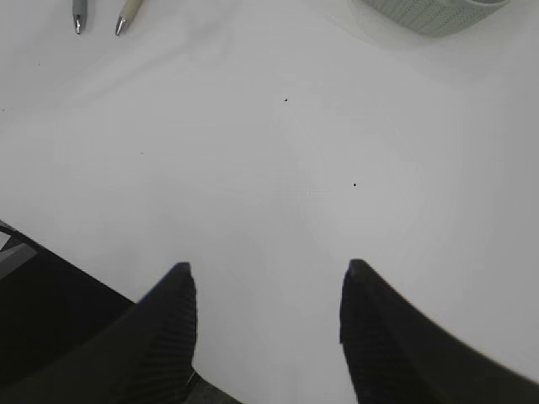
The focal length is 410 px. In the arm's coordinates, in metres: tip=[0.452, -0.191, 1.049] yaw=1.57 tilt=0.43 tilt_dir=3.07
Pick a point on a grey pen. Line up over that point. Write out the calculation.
Grey pen: at (82, 14)
Where the gripper would land: (252, 213)
Error right in the image: about -0.157 m
Error up in the image: about 0.186 m
Image right, in the arm's axes = (cos(yaw), sin(yaw)) = (cos(1.57), sin(1.57)) = (0.001, 1.000)
Image up, in the arm's axes = (-sin(yaw), cos(yaw)) = (-1.000, 0.001)
Move = error right * image right + error up * image up = -0.157 * (0.001, 1.000) + 0.186 * (-1.000, 0.001) = (-0.186, -0.157) m
New position = tip + move = (0.452, -0.191) + (-0.186, -0.157) = (0.266, -0.348) m
Length of the move = sqrt((-0.186)^2 + (-0.157)^2) = 0.243 m
Lined up before the move (within 0.02 m)? 0.243 >= 0.02, so no
